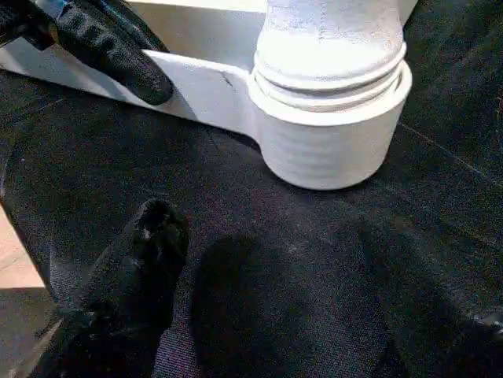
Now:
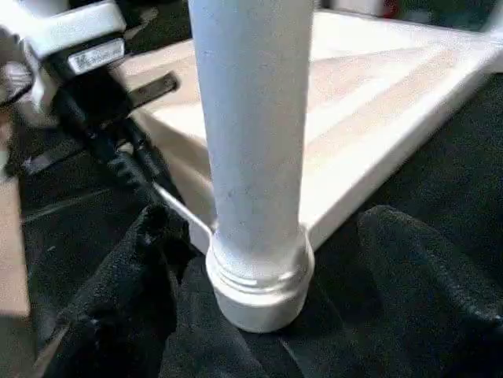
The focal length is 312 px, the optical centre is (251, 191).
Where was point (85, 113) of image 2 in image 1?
out of view
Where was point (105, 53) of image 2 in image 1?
out of view
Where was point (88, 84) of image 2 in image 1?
out of view
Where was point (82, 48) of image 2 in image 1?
out of view
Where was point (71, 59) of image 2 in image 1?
out of view
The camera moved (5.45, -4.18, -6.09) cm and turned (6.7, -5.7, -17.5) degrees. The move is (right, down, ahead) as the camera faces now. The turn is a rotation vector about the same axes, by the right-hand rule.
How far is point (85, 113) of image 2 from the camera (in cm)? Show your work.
In image 1: out of view, so can't triangulate
Depth ≈ 17.8 cm
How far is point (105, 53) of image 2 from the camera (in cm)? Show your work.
In image 1: out of view, so can't triangulate
Depth ≈ 14.6 cm
